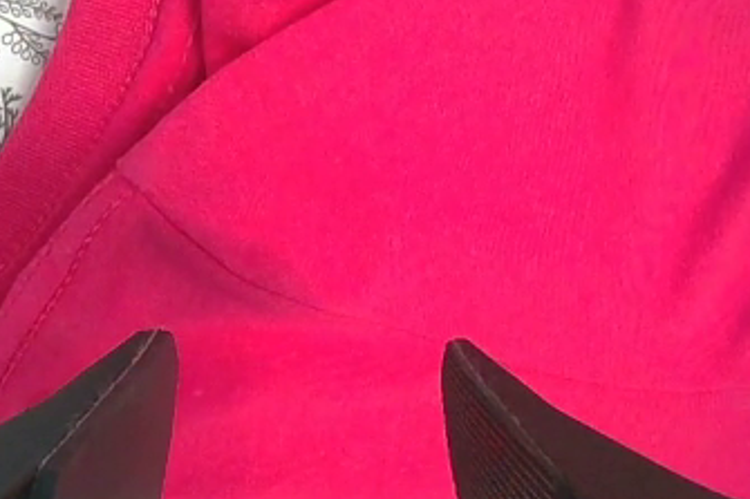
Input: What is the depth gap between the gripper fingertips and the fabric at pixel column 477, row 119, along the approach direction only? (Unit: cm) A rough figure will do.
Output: 7
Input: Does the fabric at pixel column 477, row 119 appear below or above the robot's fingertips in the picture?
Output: above
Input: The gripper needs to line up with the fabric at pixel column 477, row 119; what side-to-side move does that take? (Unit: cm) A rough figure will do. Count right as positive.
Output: 4
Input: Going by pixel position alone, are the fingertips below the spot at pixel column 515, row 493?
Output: no
